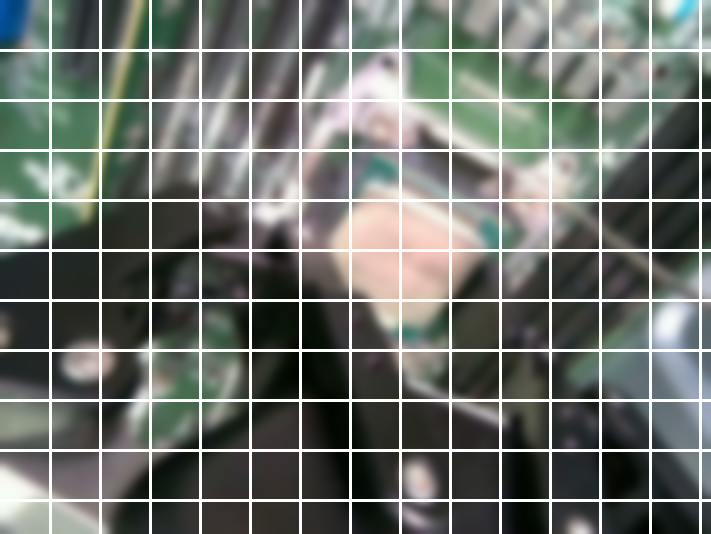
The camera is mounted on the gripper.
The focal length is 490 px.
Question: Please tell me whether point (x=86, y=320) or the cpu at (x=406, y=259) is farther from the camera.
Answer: cpu at (x=406, y=259)

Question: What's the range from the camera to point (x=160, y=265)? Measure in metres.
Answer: 0.087

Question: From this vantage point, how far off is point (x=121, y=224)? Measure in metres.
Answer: 0.086

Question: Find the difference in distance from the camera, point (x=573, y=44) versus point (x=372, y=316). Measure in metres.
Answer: 0.027

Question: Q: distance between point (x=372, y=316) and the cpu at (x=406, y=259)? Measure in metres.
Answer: 0.059

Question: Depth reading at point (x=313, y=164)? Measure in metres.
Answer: 0.138

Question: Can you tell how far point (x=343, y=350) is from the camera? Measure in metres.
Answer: 0.077

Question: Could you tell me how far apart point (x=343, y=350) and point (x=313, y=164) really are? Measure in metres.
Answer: 0.075

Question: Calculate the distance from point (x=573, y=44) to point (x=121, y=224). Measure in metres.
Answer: 0.108

